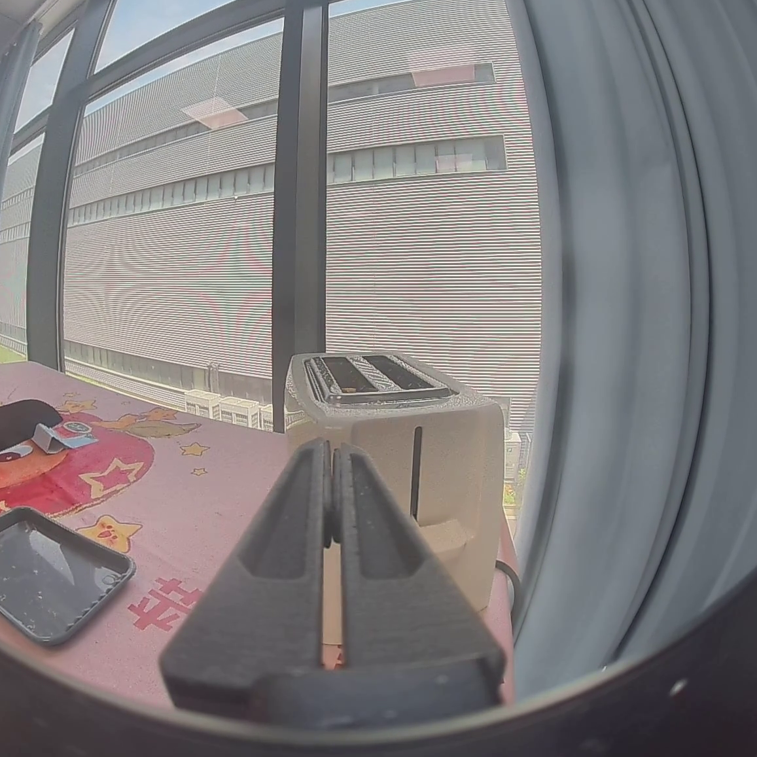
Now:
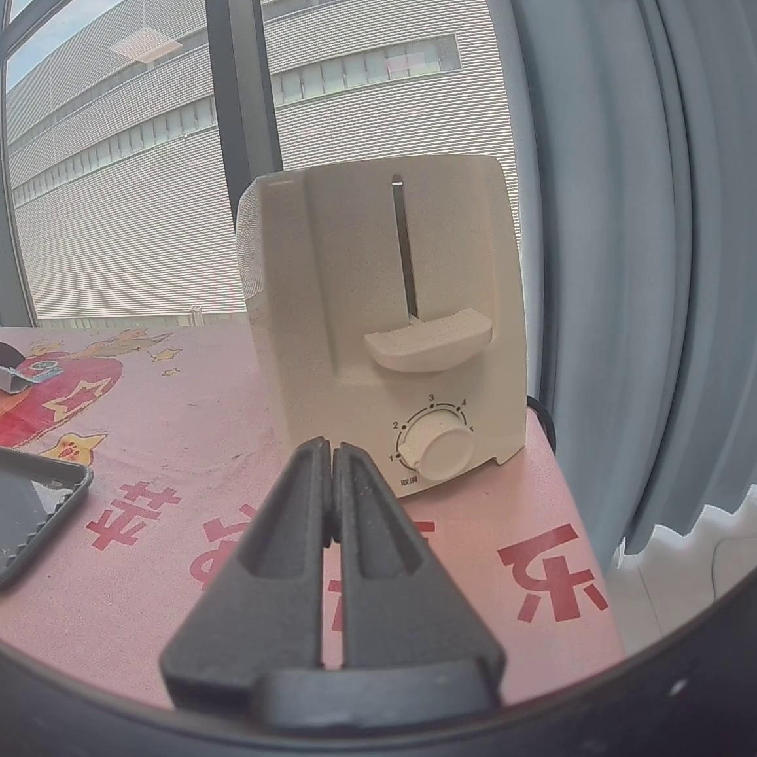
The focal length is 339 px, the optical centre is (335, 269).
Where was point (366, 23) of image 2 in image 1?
[421, 121]
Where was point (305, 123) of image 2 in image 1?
[352, 205]
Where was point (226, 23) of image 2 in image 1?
[288, 104]
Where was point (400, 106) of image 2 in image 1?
[445, 208]
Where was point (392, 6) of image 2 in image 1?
[448, 107]
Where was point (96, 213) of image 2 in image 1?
[140, 254]
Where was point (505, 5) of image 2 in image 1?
[558, 133]
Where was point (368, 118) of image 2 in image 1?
[412, 215]
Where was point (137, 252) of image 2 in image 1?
[173, 300]
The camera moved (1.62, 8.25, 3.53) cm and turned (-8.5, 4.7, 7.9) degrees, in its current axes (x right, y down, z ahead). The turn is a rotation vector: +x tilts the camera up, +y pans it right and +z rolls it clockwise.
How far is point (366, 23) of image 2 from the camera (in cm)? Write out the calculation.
Match in image 1: (421, 121)
Lens distortion: too large to triangulate
Depth ~ 68.6 cm
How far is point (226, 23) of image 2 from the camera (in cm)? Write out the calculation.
Match in image 1: (288, 104)
Lens distortion: too large to triangulate
Depth ~ 66.6 cm
